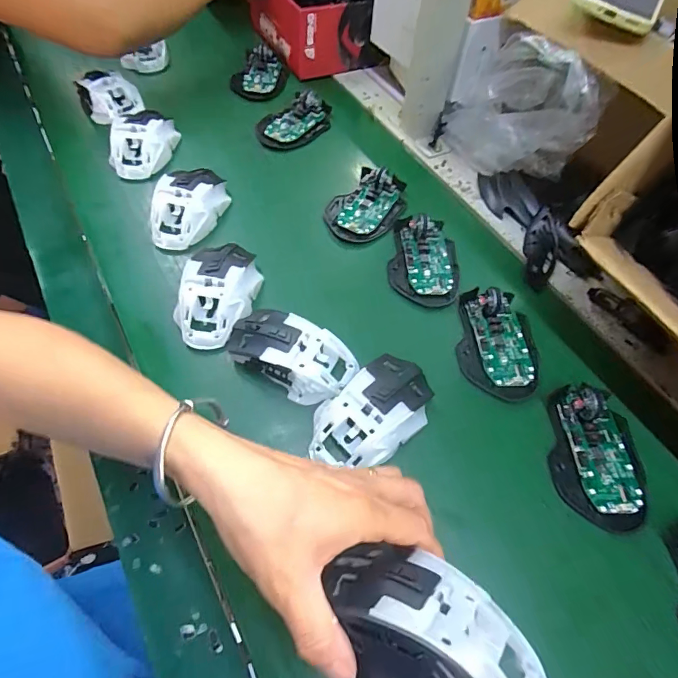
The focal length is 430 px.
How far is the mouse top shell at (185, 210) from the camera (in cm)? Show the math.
Edges: (186, 170), (186, 250)
Physical span ≈ 8.8 cm
Span in pixels = 250 - 170 = 80 px
Depth = focal length × physical span / span in pixels = 430 × 8.8 / 80 = 47.3 cm
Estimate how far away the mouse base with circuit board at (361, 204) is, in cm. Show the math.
Edges: (396, 176), (337, 239)
Physical span ≈ 9.9 cm
Span in pixels = √((396 - 337)² + (239 - 176)²) = 86 px
Depth = focal length × physical span / span in pixels = 430 × 9.9 / 86 = 49.5 cm
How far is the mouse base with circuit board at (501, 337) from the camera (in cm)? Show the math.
Edges: (496, 287), (497, 398)
Physical span ≈ 10.3 cm
Span in pixels = √((497 - 496)² + (398 - 287)²) = 111 px
Depth = focal length × physical span / span in pixels = 430 × 10.3 / 111 = 39.9 cm
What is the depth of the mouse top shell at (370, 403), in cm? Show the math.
Edges: (314, 460), (420, 368)
Physical span ≈ 11.3 cm
Span in pixels = √((420 - 314)² + (460 - 368)²) = 140 px
Depth = focal length × physical span / span in pixels = 430 × 11.3 / 140 = 34.7 cm
